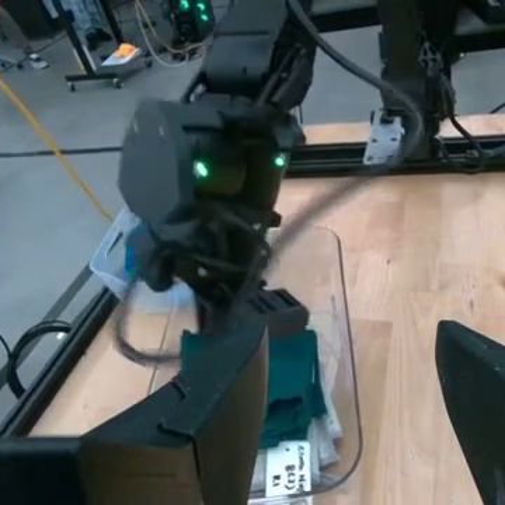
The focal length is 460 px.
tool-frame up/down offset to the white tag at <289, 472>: 22 cm down
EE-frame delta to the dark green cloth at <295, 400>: 2 cm left, 18 cm down, 21 cm forward
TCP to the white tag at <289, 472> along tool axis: 17 cm
